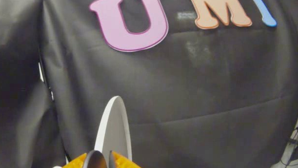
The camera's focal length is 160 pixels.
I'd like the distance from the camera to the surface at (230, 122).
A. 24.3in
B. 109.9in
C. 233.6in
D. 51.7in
A

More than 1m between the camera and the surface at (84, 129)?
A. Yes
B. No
B

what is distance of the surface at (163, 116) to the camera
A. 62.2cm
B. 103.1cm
A

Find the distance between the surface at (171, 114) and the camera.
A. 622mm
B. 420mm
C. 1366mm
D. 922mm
A

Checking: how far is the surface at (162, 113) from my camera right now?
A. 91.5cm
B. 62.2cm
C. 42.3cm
B

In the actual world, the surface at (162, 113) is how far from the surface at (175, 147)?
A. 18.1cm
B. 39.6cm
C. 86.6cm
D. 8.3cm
A

